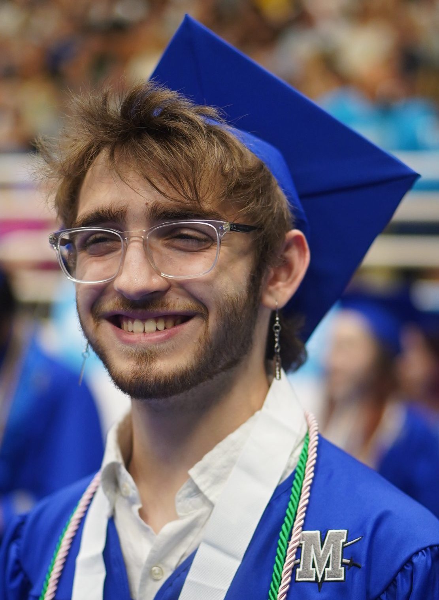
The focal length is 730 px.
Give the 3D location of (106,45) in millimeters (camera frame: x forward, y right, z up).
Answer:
(7910, -1221, 2747)

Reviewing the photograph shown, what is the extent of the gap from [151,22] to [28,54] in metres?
1.57

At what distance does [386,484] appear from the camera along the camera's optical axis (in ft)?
4.95

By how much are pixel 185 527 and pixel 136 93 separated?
0.92 m

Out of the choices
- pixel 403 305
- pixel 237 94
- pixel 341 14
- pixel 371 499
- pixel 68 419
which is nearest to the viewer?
pixel 371 499

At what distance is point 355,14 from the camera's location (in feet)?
22.8

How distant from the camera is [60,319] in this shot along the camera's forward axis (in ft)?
18.4

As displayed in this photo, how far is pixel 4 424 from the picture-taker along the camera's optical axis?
332cm

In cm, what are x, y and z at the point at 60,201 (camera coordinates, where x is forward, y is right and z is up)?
(178, -39, 24)

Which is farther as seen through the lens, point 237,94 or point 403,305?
point 403,305

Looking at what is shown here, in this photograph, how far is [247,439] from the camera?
1.54m

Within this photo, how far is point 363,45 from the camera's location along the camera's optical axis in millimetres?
6715

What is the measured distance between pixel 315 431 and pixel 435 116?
192 inches

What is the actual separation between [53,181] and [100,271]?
40cm

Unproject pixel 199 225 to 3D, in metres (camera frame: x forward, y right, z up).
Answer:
(1.49, -0.04, 0.15)

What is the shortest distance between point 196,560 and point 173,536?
0.09 meters

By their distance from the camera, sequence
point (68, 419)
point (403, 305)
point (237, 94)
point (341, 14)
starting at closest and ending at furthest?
point (237, 94) < point (68, 419) < point (403, 305) < point (341, 14)

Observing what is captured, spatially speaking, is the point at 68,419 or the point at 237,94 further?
the point at 68,419

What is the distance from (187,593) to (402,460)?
2680mm

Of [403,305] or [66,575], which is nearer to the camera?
[66,575]

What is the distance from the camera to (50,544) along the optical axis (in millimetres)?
1715

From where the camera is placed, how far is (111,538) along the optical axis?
1.59 meters

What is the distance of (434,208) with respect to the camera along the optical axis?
557cm
